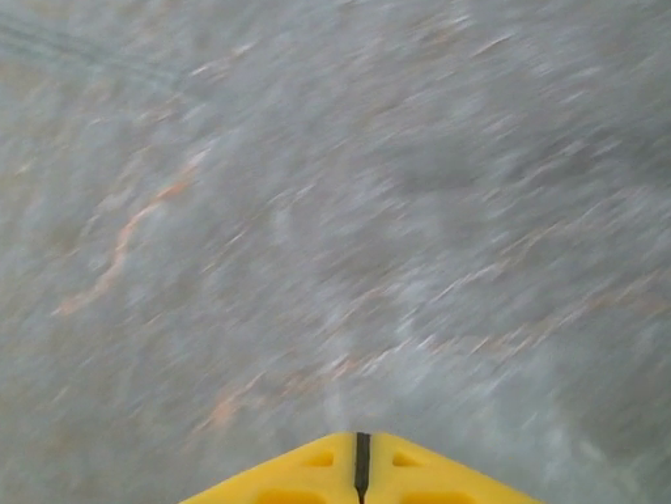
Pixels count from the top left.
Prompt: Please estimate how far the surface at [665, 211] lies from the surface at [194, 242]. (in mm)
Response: 175 mm

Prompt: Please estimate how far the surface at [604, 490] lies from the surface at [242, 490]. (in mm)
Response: 82 mm

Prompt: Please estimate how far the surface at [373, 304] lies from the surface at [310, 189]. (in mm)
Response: 47 mm

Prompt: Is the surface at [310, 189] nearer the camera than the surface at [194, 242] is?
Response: yes

